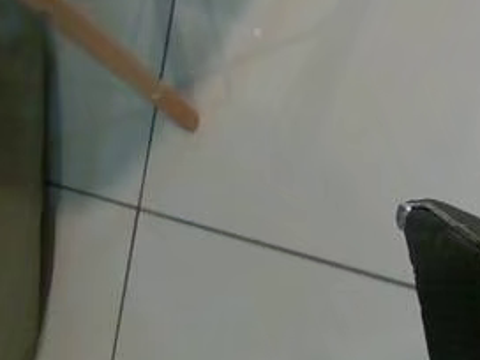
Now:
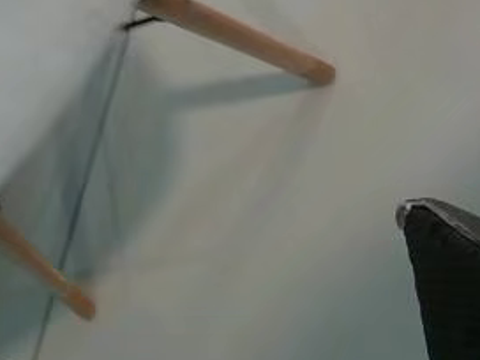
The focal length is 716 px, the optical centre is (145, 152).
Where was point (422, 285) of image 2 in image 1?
on the gripper
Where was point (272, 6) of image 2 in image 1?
out of view
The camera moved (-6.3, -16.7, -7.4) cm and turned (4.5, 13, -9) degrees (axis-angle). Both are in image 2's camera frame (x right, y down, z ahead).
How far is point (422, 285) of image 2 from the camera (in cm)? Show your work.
Same point in image 1: it moves with the camera, so can't triangulate
Estimated depth ≈ 10.7 cm
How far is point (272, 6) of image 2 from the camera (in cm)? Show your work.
Same point in image 1: out of view, so can't triangulate
Estimated depth ≈ 80.2 cm
